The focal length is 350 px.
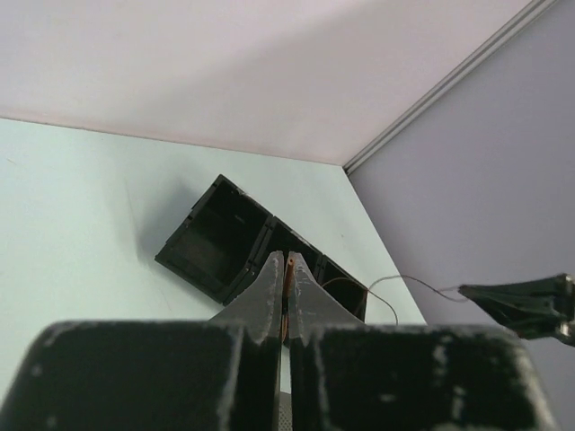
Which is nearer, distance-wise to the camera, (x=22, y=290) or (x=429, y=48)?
(x=22, y=290)

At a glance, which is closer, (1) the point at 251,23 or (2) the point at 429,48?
(1) the point at 251,23

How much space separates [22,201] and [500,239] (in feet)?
3.14

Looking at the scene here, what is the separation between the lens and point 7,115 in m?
0.51

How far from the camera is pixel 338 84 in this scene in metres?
0.76

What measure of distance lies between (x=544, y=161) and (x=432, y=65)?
0.34 m

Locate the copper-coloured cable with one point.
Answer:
(289, 274)

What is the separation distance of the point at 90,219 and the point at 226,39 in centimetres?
34.2

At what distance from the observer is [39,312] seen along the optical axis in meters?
0.40

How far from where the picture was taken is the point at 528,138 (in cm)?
81.1

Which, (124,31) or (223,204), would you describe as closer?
(124,31)

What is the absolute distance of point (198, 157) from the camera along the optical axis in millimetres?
710

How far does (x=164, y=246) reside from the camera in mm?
500

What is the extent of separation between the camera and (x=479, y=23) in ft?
2.55

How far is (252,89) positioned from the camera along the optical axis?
66.3 centimetres

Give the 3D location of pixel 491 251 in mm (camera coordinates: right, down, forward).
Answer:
(501, 84, 868)

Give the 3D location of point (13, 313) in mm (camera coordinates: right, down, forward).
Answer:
(-309, 107, 388)

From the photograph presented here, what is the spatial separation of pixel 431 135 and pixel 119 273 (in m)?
0.85
